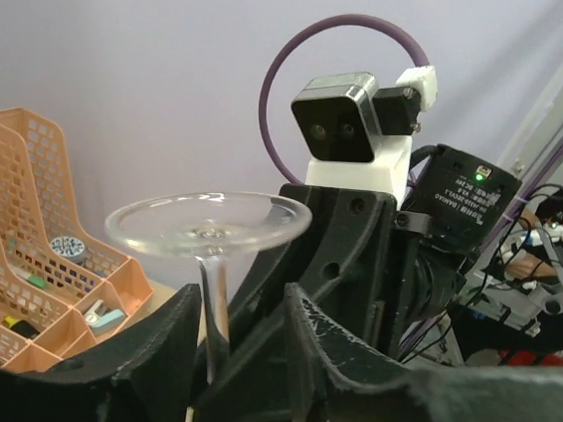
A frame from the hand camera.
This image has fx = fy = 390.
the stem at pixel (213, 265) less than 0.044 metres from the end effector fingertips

Yes.

